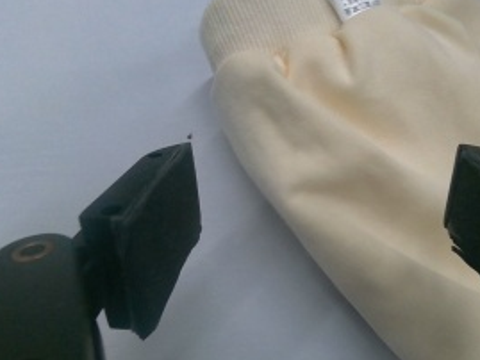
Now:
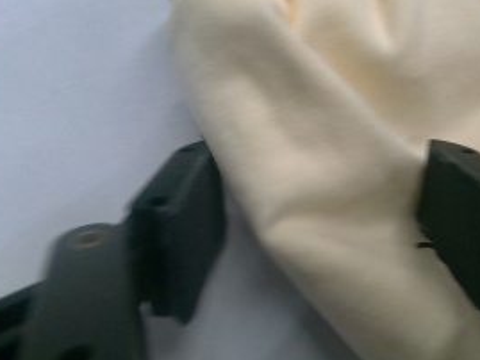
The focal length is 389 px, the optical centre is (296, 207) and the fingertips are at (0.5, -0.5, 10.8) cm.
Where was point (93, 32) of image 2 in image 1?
[159, 87]
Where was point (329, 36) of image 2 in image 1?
[310, 79]
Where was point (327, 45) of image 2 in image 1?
[310, 84]
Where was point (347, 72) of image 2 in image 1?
[328, 100]
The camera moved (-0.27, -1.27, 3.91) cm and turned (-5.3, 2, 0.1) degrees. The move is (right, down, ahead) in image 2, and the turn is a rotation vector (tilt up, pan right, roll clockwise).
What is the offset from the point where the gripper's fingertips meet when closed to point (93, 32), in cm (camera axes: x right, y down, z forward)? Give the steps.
Match in image 1: (159, 87)
Lens distortion: small
Corrected for the turn = (159, 87) rotated by (5.3, -2, -0.1) degrees = (138, 45)
Parallax in x = 138 - 93 = 45 px
Pixels from centre = 138 - 296 = -158 px
Depth = (focal length · move right - pixels from centre · move ahead) / parallax = (389 · (-0.27) - (-158) · 3.91) / 45 = (-105.03 - (-617.78)) / 45 = 512.75 / 45 = 11.4 cm
Right of the camera = (x - centre x) · depth / focal length = (93 - 296) · 11.4 / 389 = -5.9 cm
Down from the camera = (y - centre y) · depth / focal length = (32 - 207) · 11.4 / 389 = -5.1 cm
Offset = (right, down, depth) - fingertips = (-5.9, -5.1, 11.4) - (0.5, -0.5, 10.8) = (-6.4, -4.6, 0.6) cm
Between the fingers? no
